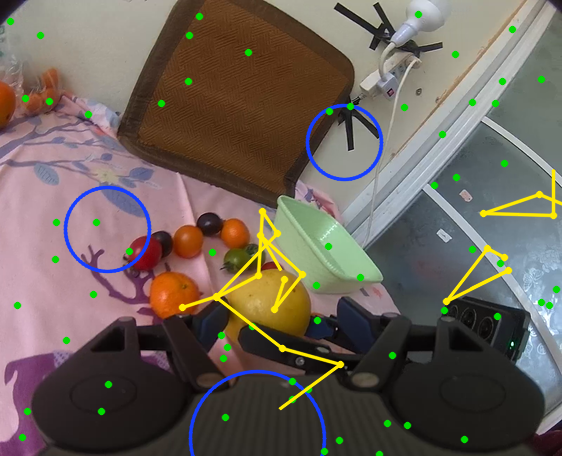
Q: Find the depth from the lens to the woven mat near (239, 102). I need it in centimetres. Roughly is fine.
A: It's about 41 centimetres away.
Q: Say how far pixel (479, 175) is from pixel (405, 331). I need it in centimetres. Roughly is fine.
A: Around 65 centimetres.
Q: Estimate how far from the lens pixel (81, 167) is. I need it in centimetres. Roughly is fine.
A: I'd estimate 22 centimetres.
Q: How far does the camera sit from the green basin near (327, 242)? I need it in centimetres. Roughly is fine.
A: Approximately 50 centimetres.
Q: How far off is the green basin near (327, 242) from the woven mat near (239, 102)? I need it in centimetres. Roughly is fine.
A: They're about 31 centimetres apart.
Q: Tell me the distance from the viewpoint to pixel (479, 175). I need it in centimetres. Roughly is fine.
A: Roughly 52 centimetres from the viewpoint.
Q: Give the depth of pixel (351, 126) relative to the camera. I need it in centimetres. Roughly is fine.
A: That's 56 centimetres.
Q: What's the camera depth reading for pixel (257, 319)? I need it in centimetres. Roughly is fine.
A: Somewhere near 15 centimetres.
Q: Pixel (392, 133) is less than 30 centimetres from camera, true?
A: nope
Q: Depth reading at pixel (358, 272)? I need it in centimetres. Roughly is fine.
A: The depth is 45 centimetres.
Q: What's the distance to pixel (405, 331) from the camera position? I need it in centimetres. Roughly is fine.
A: Roughly 8 centimetres from the viewpoint.
